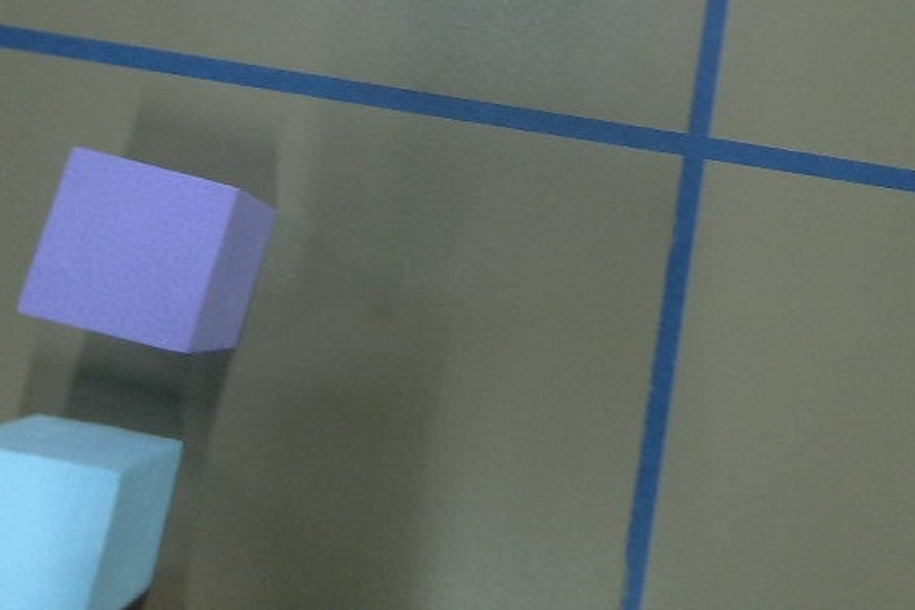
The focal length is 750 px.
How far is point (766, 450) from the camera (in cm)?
32.2
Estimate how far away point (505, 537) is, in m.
0.313
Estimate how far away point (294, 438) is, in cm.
31.3
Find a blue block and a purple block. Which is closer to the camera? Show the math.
Blue block: at (60, 518), depth ≈ 23.5 cm
Purple block: at (143, 249), depth ≈ 26.0 cm
Comparison: 23.5 < 26.0
Closer to the camera: blue block
